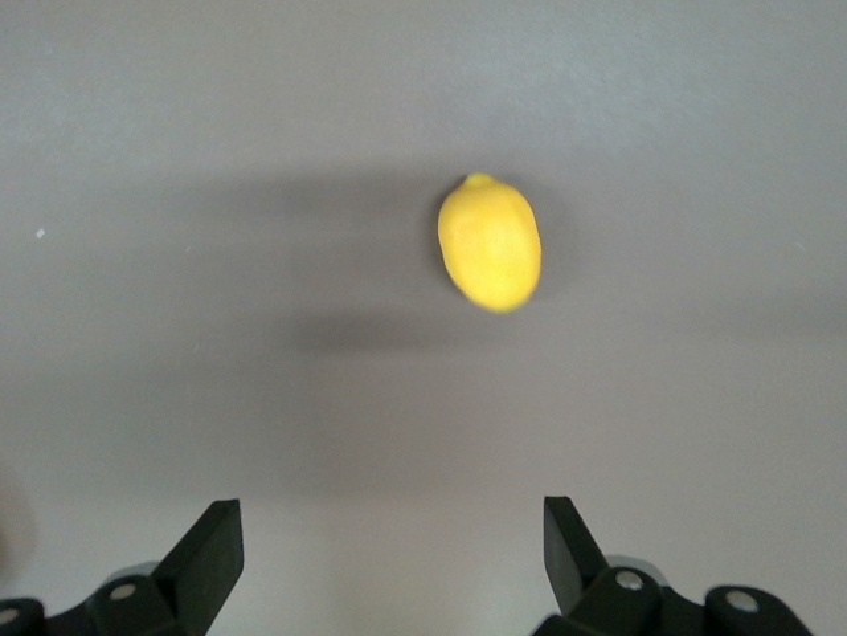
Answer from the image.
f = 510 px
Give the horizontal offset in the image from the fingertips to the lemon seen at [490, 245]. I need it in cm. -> 5.3 centimeters right
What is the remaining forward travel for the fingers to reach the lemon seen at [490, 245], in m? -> 0.176 meters
